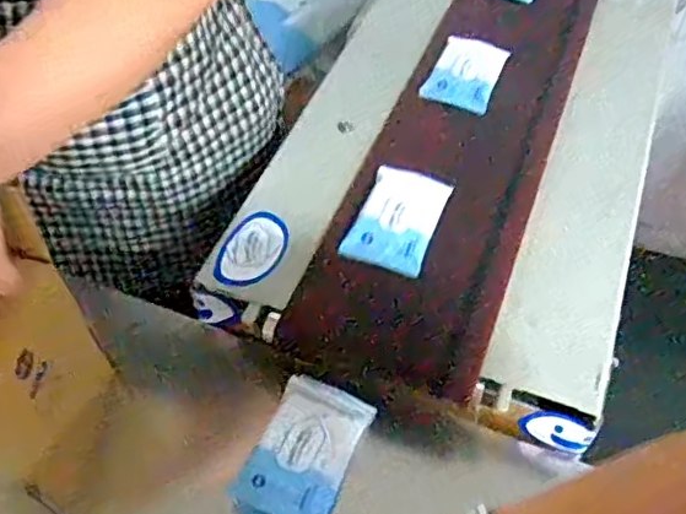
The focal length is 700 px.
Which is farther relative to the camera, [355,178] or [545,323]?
[355,178]

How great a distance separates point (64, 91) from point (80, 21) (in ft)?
0.156

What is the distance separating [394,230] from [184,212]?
29.5 cm

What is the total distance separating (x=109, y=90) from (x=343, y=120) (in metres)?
0.440

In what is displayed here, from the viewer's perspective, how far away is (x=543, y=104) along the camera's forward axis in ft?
3.068

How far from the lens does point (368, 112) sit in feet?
3.019

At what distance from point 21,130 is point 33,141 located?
0.010 meters

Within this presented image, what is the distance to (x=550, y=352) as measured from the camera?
676 mm

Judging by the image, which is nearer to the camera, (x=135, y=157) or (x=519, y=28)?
(x=135, y=157)

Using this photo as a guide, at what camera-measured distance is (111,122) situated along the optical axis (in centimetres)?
76.9

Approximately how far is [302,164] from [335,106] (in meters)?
0.141

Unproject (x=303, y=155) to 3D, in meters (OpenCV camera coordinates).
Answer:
(-0.047, -0.123, 0.852)

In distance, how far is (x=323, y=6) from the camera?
175.6 cm

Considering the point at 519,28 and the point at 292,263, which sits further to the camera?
the point at 519,28

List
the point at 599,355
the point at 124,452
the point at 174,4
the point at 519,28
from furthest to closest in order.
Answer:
1. the point at 519,28
2. the point at 124,452
3. the point at 599,355
4. the point at 174,4

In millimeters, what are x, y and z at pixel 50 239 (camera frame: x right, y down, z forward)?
(-357, -21, 876)

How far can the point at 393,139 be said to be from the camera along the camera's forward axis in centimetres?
90.0

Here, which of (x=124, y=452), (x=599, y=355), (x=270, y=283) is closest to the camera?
(x=599, y=355)

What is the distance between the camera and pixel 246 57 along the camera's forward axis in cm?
84.0

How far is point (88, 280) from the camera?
0.909 m

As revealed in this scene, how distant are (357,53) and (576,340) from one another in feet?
1.823

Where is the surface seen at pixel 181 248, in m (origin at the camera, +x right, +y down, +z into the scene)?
(-0.211, -0.011, 0.925)

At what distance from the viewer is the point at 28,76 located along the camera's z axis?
18.96 inches
